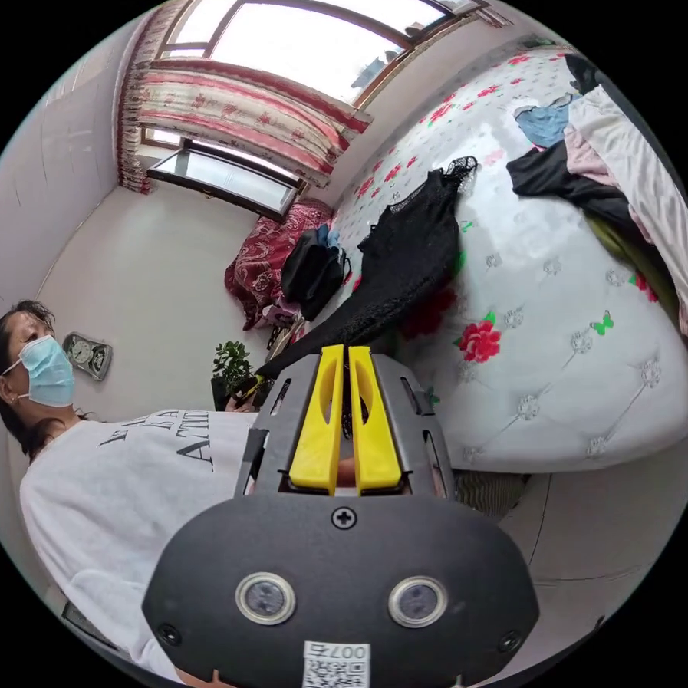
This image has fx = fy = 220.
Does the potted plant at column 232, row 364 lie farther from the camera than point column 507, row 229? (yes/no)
yes
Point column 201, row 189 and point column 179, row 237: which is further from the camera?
point column 179, row 237
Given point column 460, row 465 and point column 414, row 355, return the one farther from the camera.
point column 414, row 355
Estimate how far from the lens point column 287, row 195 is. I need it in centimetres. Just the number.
182
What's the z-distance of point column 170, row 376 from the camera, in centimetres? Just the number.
141
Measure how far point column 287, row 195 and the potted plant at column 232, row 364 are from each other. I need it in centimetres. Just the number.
171
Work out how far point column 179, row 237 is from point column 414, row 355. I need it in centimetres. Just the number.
231
